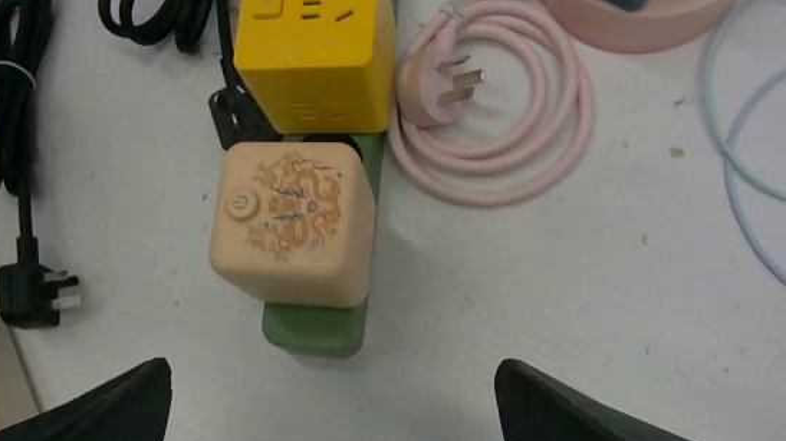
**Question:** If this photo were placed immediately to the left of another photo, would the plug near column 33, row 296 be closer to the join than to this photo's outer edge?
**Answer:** No.

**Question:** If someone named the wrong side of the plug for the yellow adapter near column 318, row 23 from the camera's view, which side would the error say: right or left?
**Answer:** Left.

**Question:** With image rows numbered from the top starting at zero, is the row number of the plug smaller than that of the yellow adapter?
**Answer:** No.

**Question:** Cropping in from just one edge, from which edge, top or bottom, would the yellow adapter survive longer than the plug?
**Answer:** Bottom.

